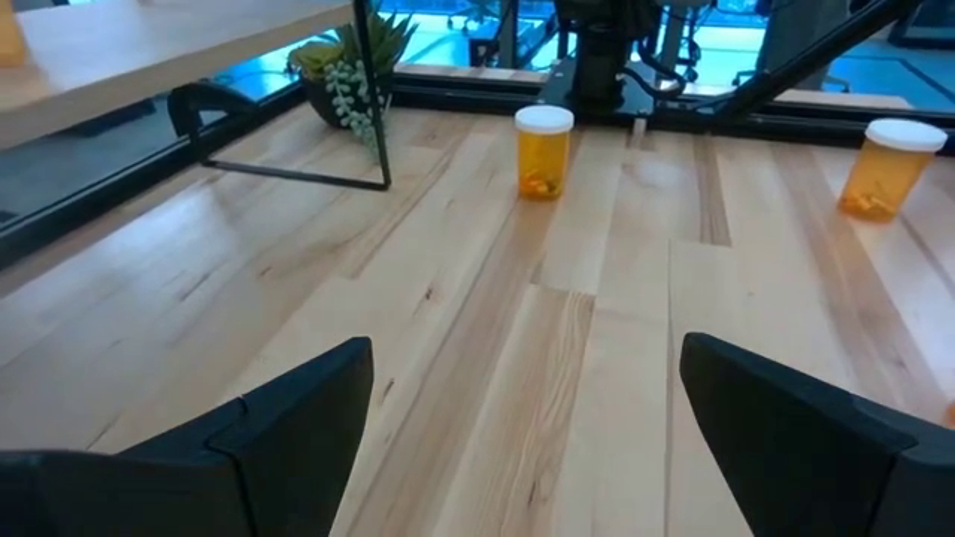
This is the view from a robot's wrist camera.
What's the depth of the wide orange medicine bottle at (542,120) in this frame?
a. 37.3 centimeters b. 104.8 centimeters c. 62.5 centimeters
a

What would you say the width of the wide orange medicine bottle at (542,120) is?
a. 6.0 centimeters b. 1.6 centimeters c. 2.5 centimeters d. 3.9 centimeters
d

Give the true size of the wide orange medicine bottle at (542,120) along its longest axis.
a. 20.0 centimeters b. 12.2 centimeters c. 7.5 centimeters
c

